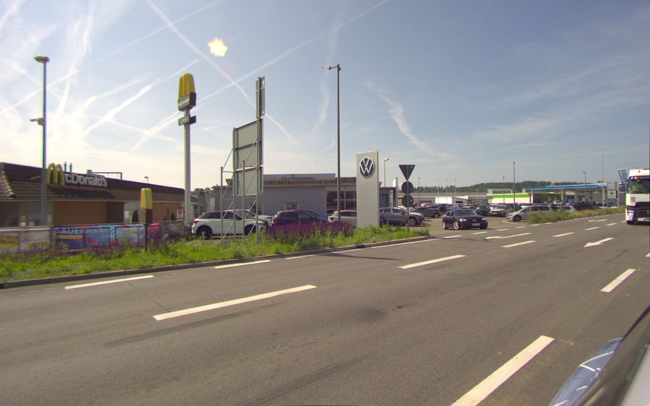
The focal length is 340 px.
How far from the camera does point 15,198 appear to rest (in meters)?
15.4

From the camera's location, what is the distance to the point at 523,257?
930cm

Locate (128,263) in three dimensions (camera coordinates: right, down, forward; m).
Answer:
(-4.58, 1.47, 8.01)

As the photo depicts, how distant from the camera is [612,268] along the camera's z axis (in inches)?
301

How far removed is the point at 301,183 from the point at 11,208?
18570 mm

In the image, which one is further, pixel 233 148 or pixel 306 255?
pixel 233 148

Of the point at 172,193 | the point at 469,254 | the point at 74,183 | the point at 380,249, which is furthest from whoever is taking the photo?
the point at 172,193

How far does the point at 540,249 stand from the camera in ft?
35.6

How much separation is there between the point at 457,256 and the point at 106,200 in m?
23.7

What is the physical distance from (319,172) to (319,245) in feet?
63.3

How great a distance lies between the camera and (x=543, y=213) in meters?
27.1

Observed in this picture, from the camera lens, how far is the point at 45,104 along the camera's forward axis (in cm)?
1409

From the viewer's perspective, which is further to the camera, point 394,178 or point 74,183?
point 394,178

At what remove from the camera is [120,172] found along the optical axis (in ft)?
119

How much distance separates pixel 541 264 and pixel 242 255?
25.1ft

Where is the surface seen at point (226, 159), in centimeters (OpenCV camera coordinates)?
(-341, -139, 1225)

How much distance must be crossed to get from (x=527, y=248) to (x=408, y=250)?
4.02 metres

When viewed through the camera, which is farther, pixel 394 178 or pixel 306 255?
pixel 394 178

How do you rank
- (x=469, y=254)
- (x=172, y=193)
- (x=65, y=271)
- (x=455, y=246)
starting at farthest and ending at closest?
(x=172, y=193), (x=455, y=246), (x=469, y=254), (x=65, y=271)

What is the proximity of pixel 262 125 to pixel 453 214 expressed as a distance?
15976mm

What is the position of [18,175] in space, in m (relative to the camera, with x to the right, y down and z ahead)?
(-15.87, -1.23, 17.66)

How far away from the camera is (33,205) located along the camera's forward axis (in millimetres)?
18257

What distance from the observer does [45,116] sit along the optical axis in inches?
552
